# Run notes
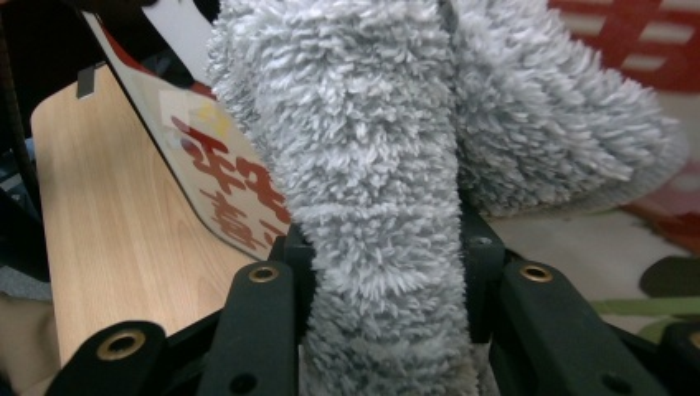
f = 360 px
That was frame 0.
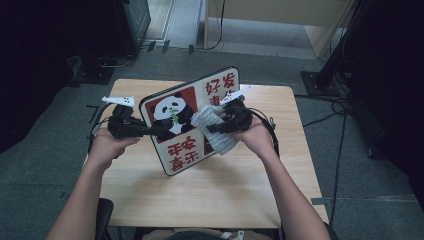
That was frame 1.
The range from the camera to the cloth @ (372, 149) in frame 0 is 68 mm.
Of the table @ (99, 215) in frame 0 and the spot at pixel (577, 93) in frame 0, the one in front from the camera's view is the spot at pixel (577, 93) in frame 0.
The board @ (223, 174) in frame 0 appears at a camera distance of 208 mm.
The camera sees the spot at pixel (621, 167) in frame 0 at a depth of 67 mm.
